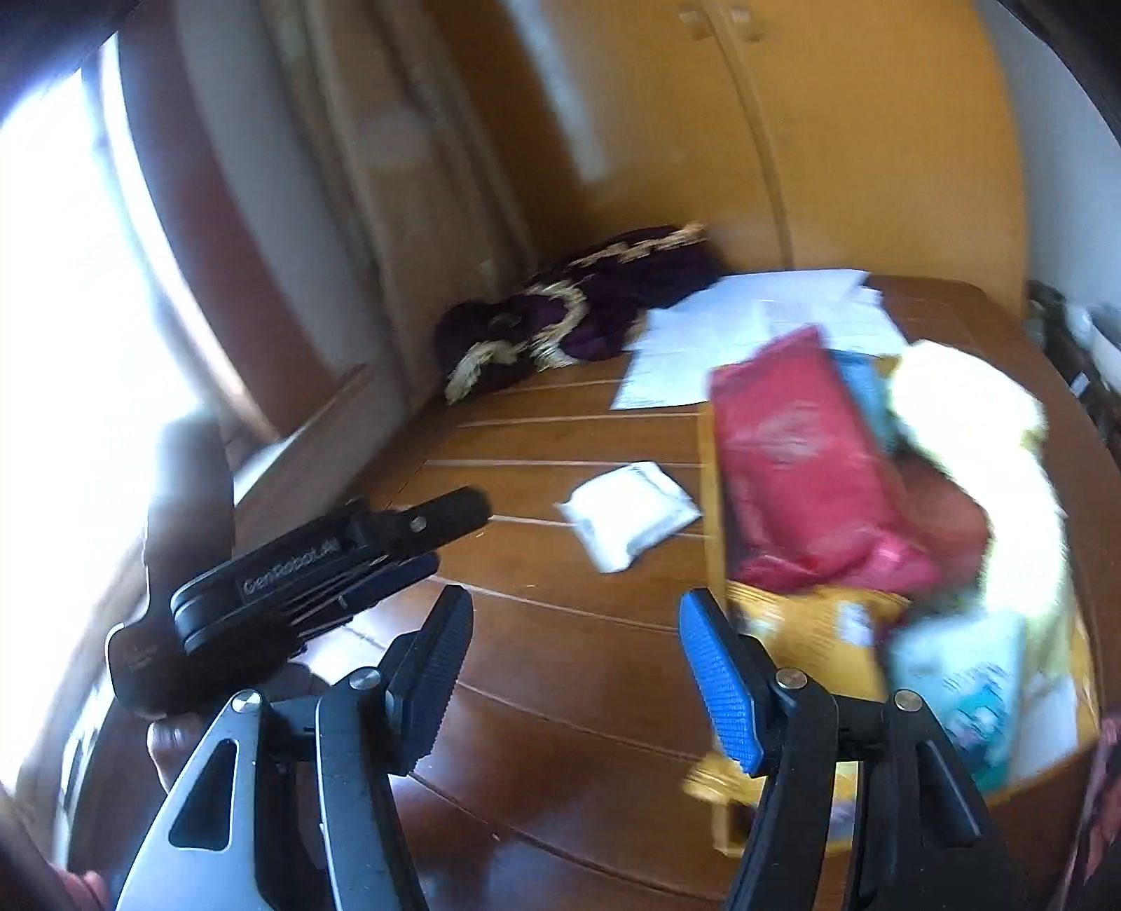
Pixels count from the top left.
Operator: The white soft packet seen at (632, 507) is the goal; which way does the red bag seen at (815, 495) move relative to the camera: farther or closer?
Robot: farther
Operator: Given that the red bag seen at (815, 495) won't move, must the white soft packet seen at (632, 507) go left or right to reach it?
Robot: right
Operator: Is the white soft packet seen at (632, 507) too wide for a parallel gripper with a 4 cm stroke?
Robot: yes
